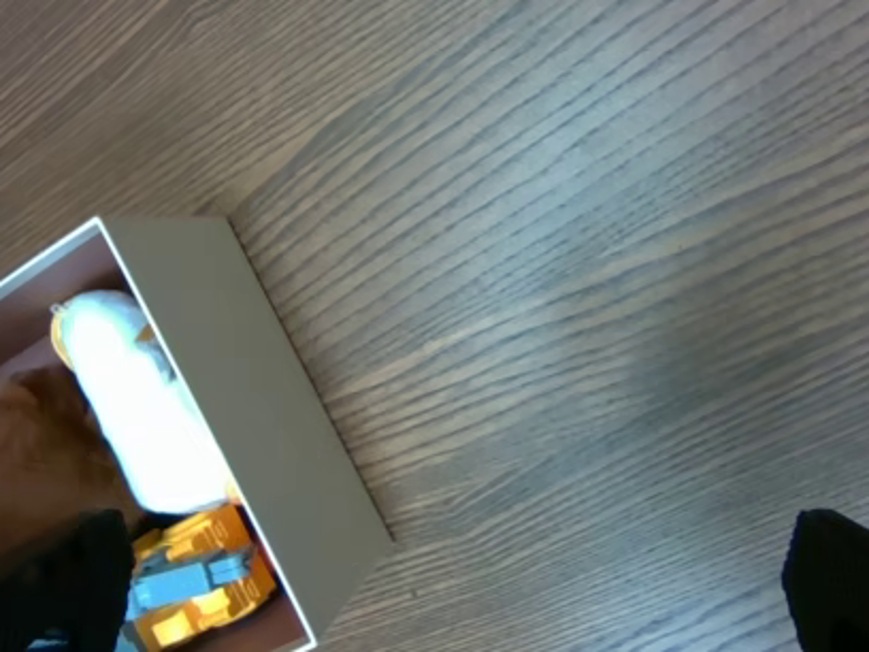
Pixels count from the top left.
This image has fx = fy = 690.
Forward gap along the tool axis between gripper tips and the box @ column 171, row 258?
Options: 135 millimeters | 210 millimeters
210 millimeters
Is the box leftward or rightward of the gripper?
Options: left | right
left
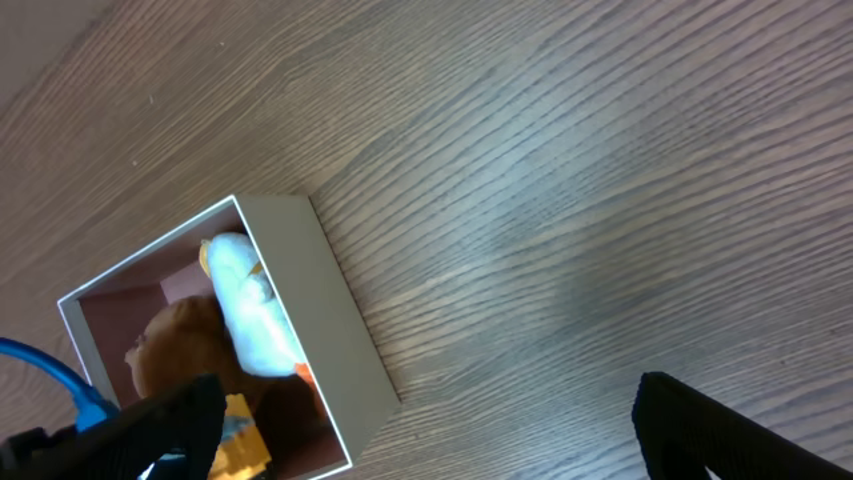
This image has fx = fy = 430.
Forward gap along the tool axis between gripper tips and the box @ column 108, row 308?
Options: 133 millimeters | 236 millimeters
236 millimeters
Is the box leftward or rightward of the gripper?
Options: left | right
left
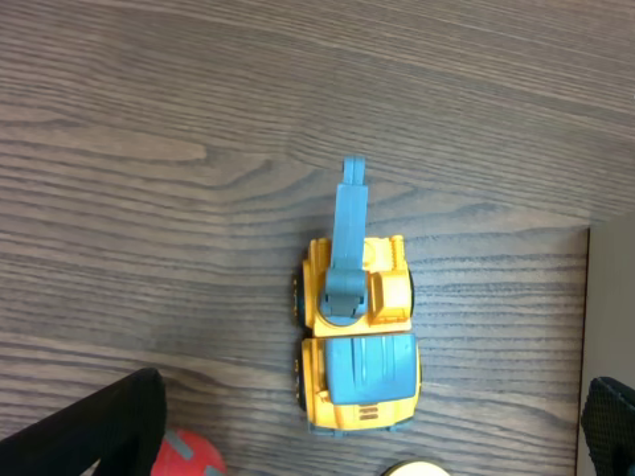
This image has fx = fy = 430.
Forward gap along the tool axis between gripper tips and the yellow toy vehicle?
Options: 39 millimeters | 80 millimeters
80 millimeters
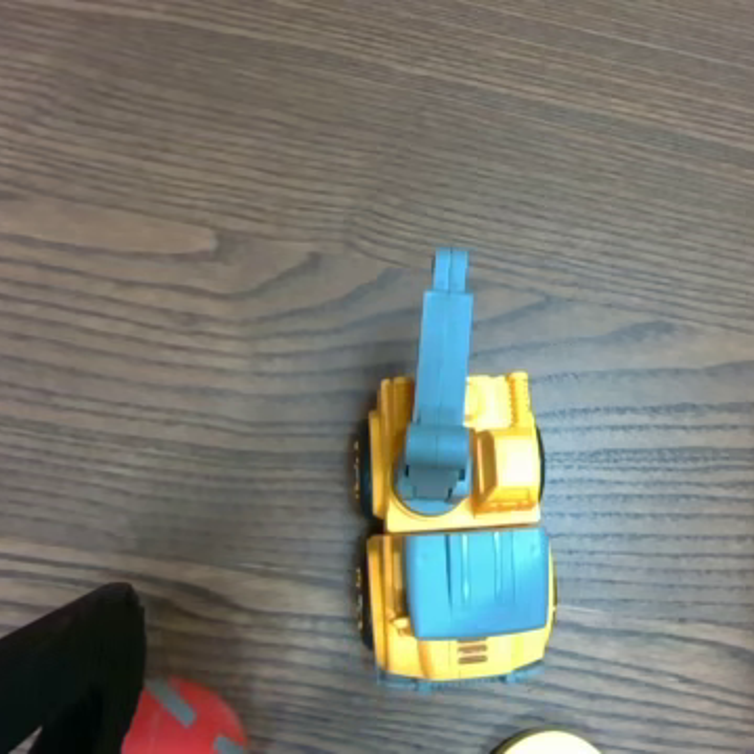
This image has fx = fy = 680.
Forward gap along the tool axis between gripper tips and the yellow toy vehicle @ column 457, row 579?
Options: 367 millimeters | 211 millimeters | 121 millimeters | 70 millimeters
70 millimeters
